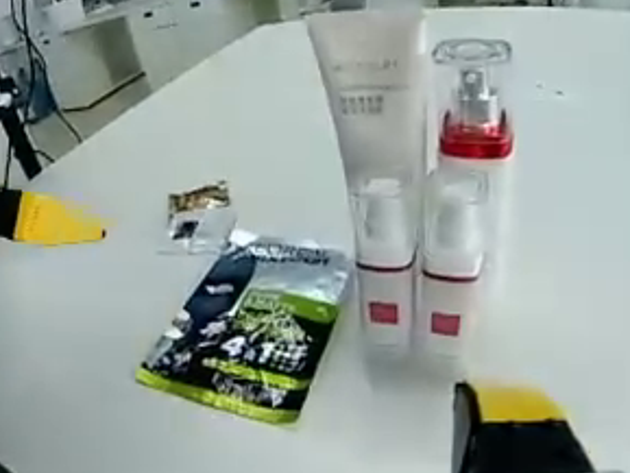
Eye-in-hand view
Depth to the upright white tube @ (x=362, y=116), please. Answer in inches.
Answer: 8.9 in
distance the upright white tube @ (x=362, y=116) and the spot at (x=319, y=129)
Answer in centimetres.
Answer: 32.4 cm
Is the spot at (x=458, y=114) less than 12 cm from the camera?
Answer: no
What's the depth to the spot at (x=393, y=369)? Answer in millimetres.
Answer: 262 mm
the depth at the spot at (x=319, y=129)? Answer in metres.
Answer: 0.541 m
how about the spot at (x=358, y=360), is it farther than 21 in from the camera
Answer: no
